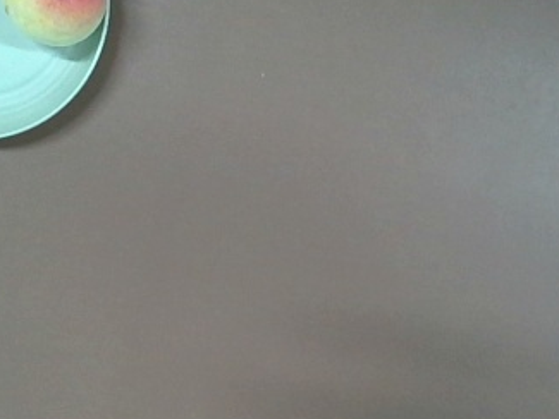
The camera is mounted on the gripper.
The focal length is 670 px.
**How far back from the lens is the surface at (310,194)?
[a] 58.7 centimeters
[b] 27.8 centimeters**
a

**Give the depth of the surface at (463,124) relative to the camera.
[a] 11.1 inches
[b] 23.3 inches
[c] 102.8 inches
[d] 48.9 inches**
b

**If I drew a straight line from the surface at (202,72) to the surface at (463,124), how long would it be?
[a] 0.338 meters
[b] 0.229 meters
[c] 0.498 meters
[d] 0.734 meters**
b

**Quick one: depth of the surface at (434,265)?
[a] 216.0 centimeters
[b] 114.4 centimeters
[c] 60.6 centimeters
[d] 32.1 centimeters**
c

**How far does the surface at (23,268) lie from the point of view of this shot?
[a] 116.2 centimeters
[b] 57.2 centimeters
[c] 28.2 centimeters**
b

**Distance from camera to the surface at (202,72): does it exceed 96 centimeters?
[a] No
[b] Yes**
a

